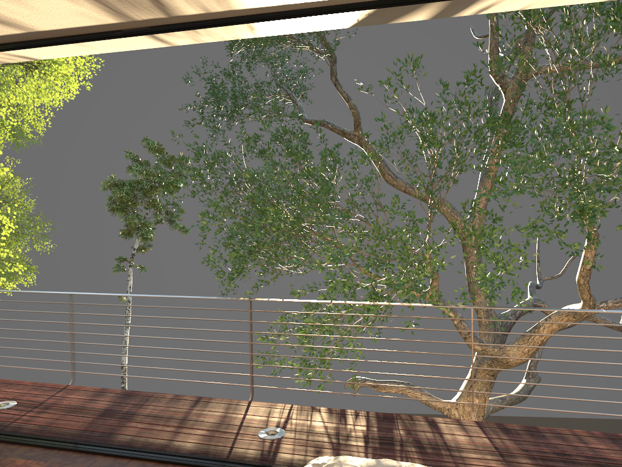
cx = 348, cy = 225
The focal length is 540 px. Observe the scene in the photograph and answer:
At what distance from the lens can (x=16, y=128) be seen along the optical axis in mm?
12961

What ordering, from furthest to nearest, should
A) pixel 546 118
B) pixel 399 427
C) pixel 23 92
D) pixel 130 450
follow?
pixel 23 92
pixel 546 118
pixel 399 427
pixel 130 450

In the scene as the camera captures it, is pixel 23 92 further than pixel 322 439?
Yes

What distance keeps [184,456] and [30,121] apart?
40.1ft

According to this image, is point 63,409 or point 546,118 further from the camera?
point 546,118

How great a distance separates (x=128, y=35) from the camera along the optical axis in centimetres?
315

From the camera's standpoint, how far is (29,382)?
4.57 metres

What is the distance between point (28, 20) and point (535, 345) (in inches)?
367

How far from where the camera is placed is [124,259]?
21.7 metres

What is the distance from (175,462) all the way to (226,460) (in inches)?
11.4

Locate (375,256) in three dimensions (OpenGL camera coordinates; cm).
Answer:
(35, -39, -688)

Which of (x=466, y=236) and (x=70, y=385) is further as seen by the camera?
(x=466, y=236)

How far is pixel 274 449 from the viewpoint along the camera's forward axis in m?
3.24

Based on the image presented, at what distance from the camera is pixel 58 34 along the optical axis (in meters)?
3.12

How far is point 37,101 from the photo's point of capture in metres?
11.4

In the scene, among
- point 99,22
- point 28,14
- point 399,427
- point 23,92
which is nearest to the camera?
point 28,14

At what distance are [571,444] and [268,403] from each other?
6.82 feet

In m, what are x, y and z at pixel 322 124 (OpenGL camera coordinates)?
(-0.55, 2.11, -11.28)

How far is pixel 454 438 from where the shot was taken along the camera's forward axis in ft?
11.0

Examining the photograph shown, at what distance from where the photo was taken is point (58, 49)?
3683 mm

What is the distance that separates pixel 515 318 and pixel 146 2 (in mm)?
10666

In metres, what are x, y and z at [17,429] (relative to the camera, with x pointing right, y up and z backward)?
(-2.21, -1.36, -3.58)

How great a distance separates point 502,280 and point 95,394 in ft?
14.6
